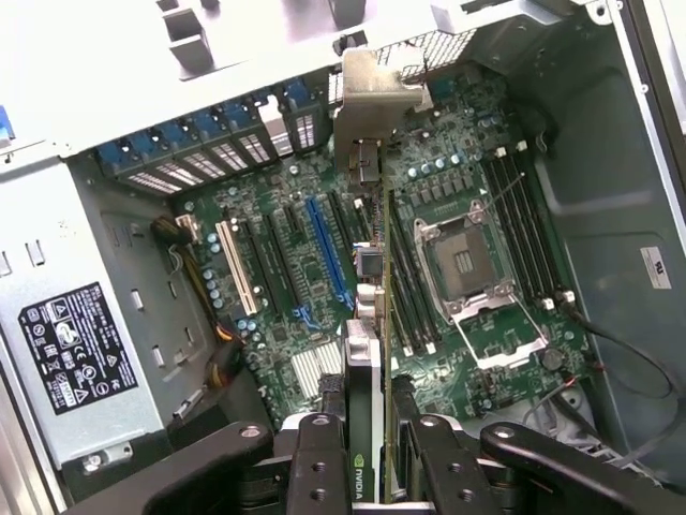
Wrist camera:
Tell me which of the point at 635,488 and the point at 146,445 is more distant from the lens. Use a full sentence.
Of the two, the point at 635,488 and the point at 146,445, the farther is the point at 146,445.
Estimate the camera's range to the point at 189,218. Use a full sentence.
The distance between the camera and the point at 189,218 comes out to 36.0 cm.
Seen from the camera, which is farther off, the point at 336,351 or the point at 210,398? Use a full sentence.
Comparing the point at 210,398 and the point at 336,351, the more distant object is the point at 336,351.
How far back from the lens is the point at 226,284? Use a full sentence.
The depth at the point at 226,284 is 38.1 cm.
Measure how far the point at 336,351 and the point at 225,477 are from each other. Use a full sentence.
Taking depth into account, the point at 336,351 and the point at 225,477 are 29.1 cm apart.
